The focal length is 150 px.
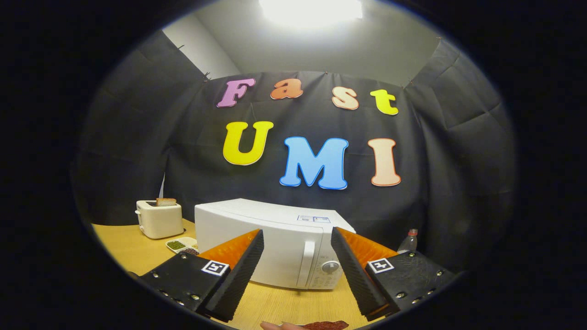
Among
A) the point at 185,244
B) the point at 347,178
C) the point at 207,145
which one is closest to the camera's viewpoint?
the point at 185,244

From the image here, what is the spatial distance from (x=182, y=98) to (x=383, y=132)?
1433 mm

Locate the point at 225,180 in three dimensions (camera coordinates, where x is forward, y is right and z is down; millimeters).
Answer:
(772, -404, 62)

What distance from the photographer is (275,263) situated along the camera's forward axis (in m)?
0.28

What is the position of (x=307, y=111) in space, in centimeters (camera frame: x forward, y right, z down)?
(82.9, 5.3, -40.3)

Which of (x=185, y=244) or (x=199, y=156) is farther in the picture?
(x=199, y=156)

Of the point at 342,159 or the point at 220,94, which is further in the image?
the point at 220,94

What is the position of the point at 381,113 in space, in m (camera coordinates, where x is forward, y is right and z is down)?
(0.777, 0.527, -0.414)

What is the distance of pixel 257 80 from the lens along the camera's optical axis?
3.051 ft

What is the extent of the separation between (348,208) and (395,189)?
0.843 feet

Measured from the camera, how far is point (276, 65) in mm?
1694

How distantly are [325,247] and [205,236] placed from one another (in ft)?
0.99

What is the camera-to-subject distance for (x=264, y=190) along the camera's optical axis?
2.465ft

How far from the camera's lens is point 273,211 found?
42.0 cm

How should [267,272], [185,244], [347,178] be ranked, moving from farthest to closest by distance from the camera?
[347,178]
[185,244]
[267,272]

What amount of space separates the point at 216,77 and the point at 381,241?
197.1cm

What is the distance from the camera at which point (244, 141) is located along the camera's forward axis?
0.81 metres

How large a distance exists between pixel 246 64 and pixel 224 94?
144.5 cm

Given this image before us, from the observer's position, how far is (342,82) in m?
0.89

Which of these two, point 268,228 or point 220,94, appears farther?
point 220,94

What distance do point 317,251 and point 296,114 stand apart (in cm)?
80.8

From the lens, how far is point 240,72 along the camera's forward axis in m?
1.77

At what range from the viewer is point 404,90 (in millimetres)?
800
